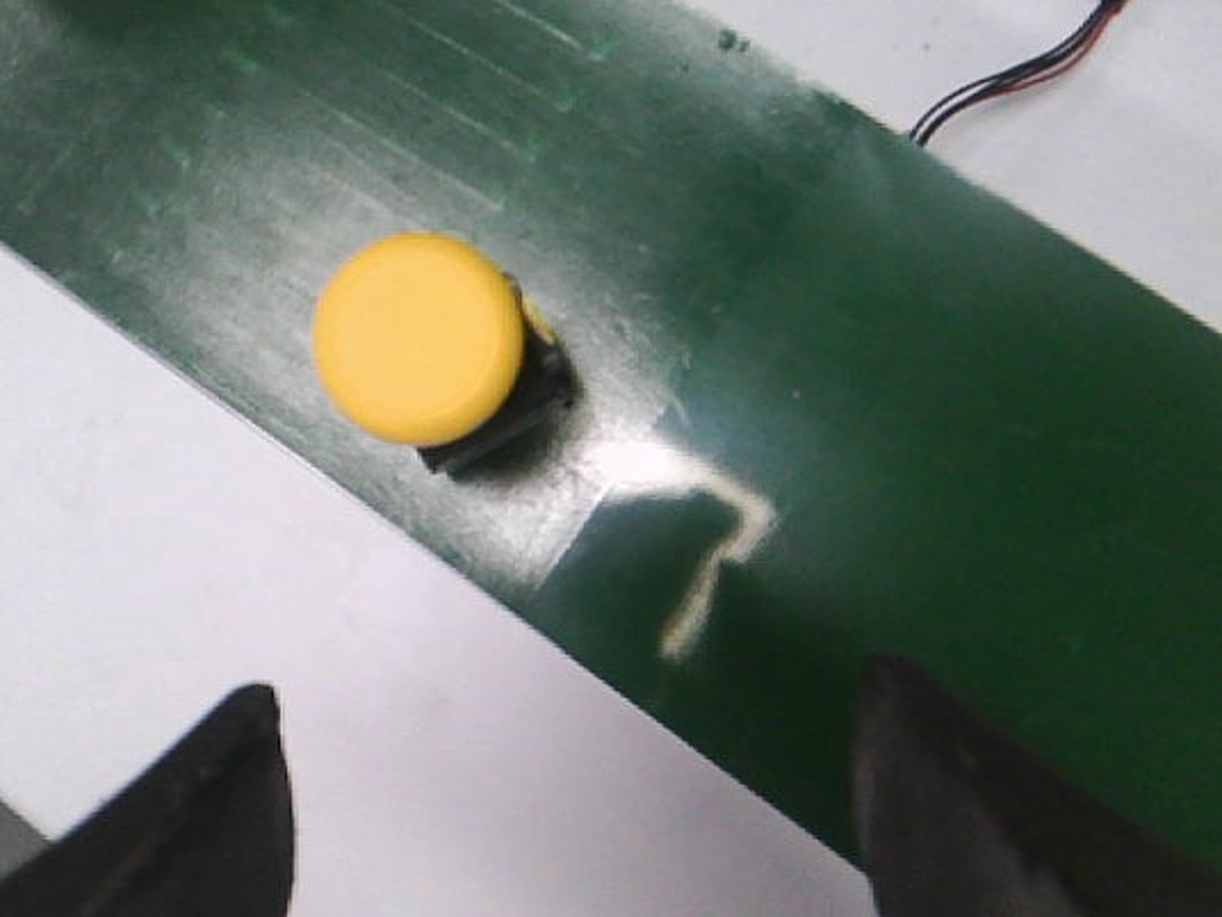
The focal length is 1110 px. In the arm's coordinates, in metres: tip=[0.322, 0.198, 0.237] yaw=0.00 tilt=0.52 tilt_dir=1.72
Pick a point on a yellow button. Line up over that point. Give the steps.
Yellow button: at (420, 325)
Going straight down, the gripper lands at: (628, 688)
Offset right in the image ≈ -0.028 m
Offset up in the image ≈ 0.063 m
Image right, in the arm's axes = (cos(yaw), sin(yaw)) = (cos(0.00), sin(0.00)) = (1.000, 0.000)
Image up, in the arm's axes = (-sin(yaw), cos(yaw)) = (0.000, 1.000)
Move = offset right * image right + offset up * image up = -0.028 * (1.000, 0.000) + 0.063 * (0.000, 1.000) = (-0.028, 0.063) m
New position = tip + move = (0.322, 0.198) + (-0.028, 0.063) = (0.294, 0.261) m
Distance to move = sqrt((-0.028)^2 + 0.063^2) = 0.069 m
Lined up to begin with (within 0.02 m)? 0.069 >= 0.02, so no
